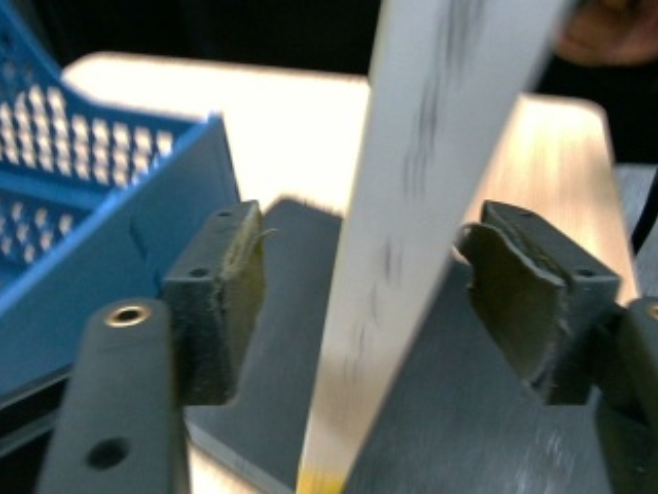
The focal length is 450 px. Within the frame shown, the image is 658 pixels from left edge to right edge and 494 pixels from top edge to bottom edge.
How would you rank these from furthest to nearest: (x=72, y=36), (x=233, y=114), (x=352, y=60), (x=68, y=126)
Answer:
(x=72, y=36), (x=352, y=60), (x=233, y=114), (x=68, y=126)

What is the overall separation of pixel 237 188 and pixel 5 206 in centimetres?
12.4

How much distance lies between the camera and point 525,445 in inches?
6.60

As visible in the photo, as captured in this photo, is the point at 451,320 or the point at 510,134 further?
the point at 510,134

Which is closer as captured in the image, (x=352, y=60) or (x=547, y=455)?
(x=547, y=455)

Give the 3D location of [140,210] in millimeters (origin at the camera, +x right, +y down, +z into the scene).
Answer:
(-88, -17, 210)

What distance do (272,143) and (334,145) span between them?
0.184ft

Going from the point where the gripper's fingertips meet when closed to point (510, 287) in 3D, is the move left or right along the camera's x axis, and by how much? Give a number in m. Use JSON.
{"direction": "right", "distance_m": 0.024}

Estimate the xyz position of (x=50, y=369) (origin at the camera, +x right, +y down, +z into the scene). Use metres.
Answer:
(-0.113, 0.050, 0.183)

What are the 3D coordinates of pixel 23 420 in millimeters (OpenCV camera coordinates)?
(-48, 27, 70)

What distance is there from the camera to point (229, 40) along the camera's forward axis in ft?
3.979

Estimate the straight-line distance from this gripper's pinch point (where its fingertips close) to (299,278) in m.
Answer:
0.133

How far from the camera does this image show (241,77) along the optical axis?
1.678 ft

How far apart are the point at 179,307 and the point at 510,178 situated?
325 mm

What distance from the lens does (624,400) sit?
65 mm

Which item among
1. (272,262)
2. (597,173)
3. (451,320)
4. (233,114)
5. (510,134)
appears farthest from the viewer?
(233,114)

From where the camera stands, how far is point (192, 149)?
0.234m

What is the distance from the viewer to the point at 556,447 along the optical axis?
168 mm

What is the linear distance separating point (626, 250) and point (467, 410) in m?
0.187

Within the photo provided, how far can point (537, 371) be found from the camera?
79 mm

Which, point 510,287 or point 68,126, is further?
point 68,126

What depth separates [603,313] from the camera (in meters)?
0.073

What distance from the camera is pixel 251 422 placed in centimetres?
18.8

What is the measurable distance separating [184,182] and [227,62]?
1.162 meters

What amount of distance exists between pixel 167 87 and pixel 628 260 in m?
0.469

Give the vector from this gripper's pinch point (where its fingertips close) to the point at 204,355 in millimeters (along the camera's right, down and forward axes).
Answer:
(-35, 18, -30)

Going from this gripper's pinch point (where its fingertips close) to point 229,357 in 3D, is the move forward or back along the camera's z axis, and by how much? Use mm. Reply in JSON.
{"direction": "back", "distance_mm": 29}
